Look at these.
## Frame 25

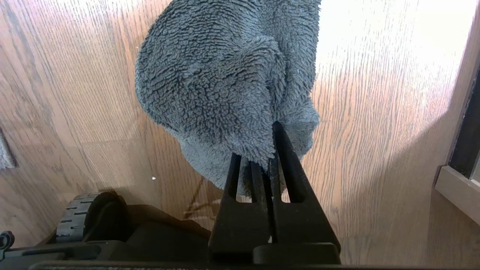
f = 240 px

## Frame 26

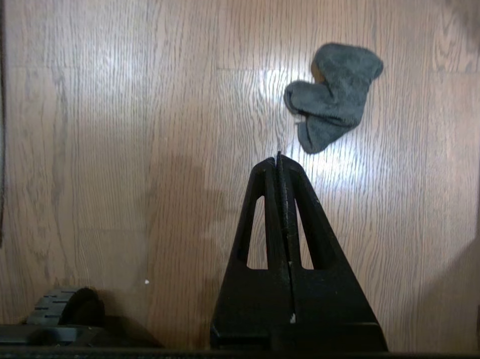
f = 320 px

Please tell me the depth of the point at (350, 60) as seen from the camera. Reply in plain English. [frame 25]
42.4 cm, roughly.
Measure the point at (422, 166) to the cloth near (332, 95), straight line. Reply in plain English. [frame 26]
Straight line: 21.7 cm.
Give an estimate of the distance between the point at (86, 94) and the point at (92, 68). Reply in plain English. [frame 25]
~5.2 cm
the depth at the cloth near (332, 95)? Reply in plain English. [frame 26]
52.6 cm from the camera.
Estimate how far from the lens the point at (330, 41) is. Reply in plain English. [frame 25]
Its depth is about 41.2 cm.
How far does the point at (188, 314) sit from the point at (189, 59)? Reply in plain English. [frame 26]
~47.0 cm
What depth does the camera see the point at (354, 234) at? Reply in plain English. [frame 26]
Roughly 57.9 cm.
